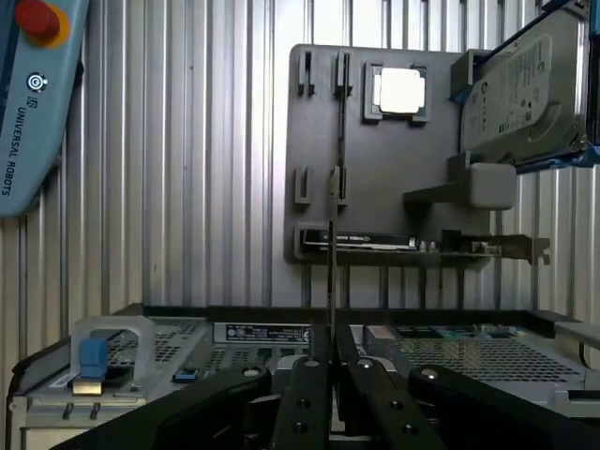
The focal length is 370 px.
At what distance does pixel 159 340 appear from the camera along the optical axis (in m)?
0.29

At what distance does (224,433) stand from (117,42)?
390 mm

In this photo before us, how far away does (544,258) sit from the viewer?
0.825 feet

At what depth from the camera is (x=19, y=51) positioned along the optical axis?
0.31 meters

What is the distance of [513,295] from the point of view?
0.38 metres

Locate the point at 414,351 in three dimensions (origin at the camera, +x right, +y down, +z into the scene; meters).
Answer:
(0.091, 0.096, 0.289)

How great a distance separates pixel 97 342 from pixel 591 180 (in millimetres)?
476

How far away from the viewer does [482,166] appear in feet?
0.76

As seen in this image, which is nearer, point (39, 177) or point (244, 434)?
point (244, 434)

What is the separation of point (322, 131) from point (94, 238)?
0.25 metres

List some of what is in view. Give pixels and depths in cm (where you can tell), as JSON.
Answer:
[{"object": "hard drive", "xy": [524, 84], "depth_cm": 27.1}, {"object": "processor chip", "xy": [400, 93], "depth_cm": 35.0}, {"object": "ram", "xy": [331, 253]}]

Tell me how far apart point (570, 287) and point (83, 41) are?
1.823 feet

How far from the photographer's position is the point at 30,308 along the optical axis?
35.4 cm

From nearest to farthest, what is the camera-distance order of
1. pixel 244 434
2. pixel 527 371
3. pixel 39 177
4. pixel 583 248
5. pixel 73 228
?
pixel 244 434, pixel 527 371, pixel 39 177, pixel 73 228, pixel 583 248

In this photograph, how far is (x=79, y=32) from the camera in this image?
0.32 metres

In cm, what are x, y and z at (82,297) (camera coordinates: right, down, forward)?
(-21.2, 6.7, 35.7)

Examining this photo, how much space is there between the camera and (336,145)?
36.2 centimetres

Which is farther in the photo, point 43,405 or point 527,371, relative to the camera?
point 527,371
